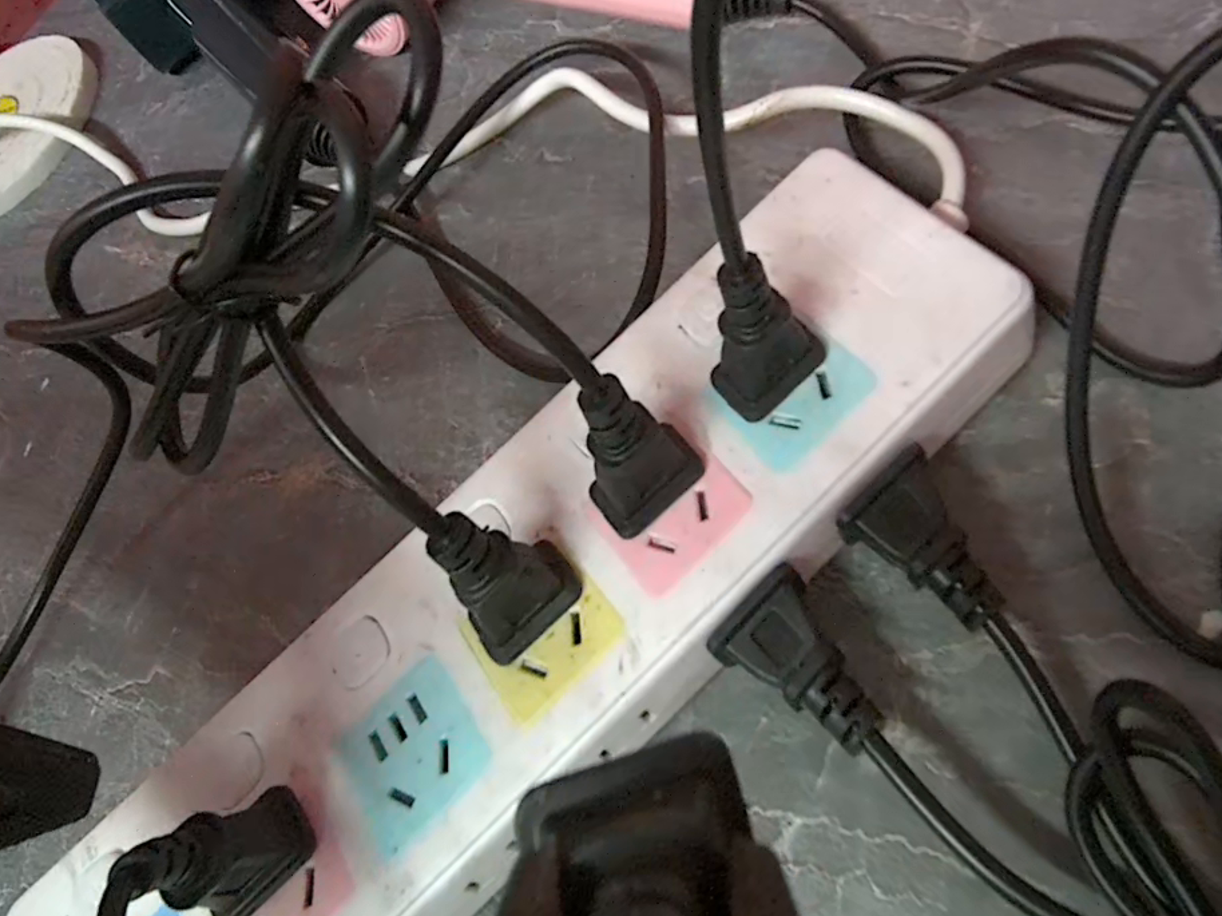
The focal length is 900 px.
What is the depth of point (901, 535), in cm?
21.5
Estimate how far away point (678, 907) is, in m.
0.09
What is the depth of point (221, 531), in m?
0.31
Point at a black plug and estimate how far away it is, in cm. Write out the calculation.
Location: (516, 585)
Endpoints: (459, 599), (551, 545)
Apparent size = sqrt((551 - 459)**2 + (599 - 545)**2) = 107 px
True size ~ 2.6 cm
Distance = focal length * true size / apparent size = 900 * 2.6 / 107 = 21.9 cm
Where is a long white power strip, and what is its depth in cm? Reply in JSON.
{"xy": [409, 734], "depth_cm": 22.3}
